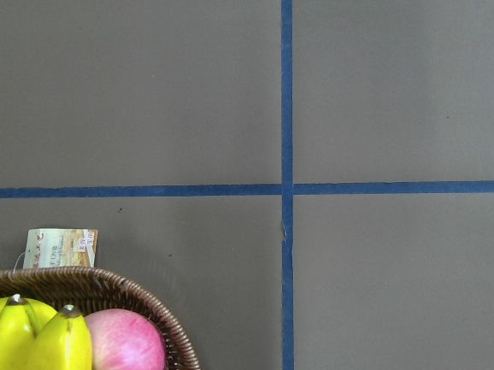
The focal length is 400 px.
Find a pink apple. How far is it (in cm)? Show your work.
Location: (124, 355)
Edge pixels: (93, 358), (164, 348)
Size in pixels = √((164 − 93)² + (358 − 348)²) = 72 px
Actual size ≈ 5.5 cm
Depth = focal length × actual size ÷ size in pixels = 400 × 5.5 ÷ 72 = 30.6 cm
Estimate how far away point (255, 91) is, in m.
0.365
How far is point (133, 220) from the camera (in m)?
0.375
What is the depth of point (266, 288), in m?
0.358
